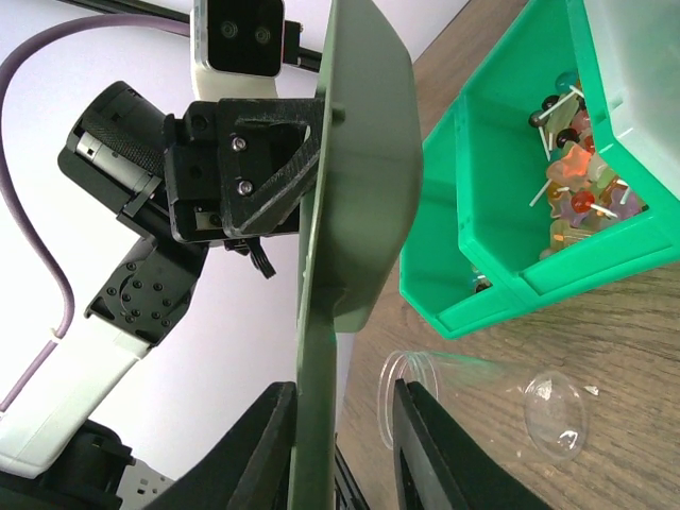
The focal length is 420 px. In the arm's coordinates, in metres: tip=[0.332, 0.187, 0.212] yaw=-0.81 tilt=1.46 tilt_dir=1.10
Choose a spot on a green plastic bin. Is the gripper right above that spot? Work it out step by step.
Green plastic bin: at (485, 158)
Going straight down, the gripper lands at: (344, 404)
Error right in the image: about -0.043 m, after correcting for the viewing angle (in raw pixels, the point is right of the landing spot)
Error up in the image: about 0.230 m
Image right, in the arm's axes = (cos(yaw), sin(yaw)) = (cos(-0.81), sin(-0.81)) = (0.689, -0.724)
Image up, in the arm's axes = (-sin(yaw), cos(yaw)) = (0.724, 0.689)
Move = error right * image right + error up * image up = -0.043 * (0.689, -0.724) + 0.230 * (0.724, 0.689) = (0.137, 0.190) m
Goal = tip + move = (0.332, 0.187) + (0.137, 0.190) = (0.469, 0.377) m
Length of the move = sqrt(0.137^2 + 0.190^2) = 0.234 m
Lined up (within 0.02 m)? 0.234 >= 0.02, so no
